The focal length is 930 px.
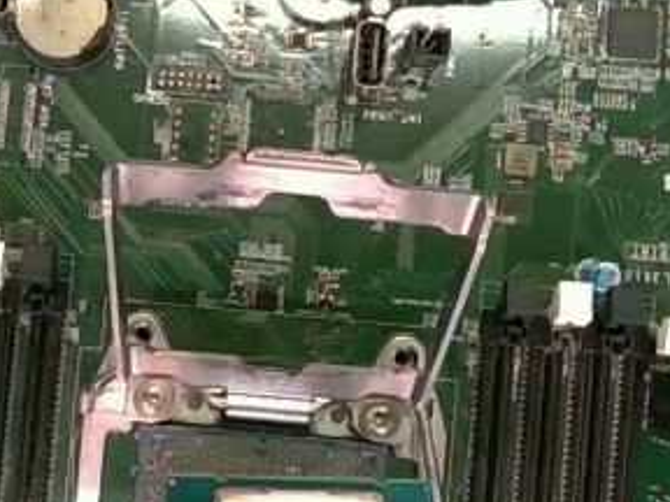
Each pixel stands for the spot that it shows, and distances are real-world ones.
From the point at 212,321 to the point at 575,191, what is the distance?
83 mm

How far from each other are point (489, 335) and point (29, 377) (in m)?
0.097

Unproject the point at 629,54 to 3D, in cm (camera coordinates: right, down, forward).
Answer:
(6.3, -4.3, 20.6)

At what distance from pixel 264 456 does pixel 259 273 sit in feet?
0.125

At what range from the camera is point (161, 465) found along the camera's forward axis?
7.40 inches

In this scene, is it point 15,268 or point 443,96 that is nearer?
point 15,268

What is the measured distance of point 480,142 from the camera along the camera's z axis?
202 millimetres

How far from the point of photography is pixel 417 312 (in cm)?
19.9

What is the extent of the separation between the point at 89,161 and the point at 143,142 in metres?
0.012

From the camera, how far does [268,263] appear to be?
19.6 centimetres

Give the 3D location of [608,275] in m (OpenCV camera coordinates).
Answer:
(0.056, 0.005, 0.195)

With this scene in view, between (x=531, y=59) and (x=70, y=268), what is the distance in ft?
0.357

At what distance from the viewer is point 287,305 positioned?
0.643 feet

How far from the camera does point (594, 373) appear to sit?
0.646 ft

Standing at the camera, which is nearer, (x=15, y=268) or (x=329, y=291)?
(x=15, y=268)

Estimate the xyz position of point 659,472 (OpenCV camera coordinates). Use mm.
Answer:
(63, 43, 186)

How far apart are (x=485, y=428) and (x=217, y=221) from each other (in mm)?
71

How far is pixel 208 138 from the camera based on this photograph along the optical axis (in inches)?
7.72

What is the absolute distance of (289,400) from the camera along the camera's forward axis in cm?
19.0

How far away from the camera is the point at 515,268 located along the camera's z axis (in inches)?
7.93

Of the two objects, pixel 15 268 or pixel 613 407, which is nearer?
pixel 15 268
